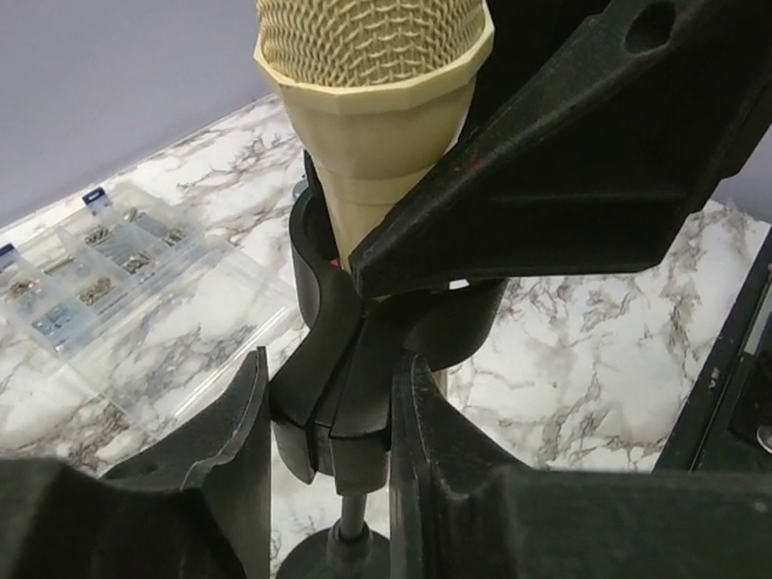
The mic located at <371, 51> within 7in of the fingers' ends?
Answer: Yes.
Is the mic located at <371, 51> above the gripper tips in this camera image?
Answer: Yes.
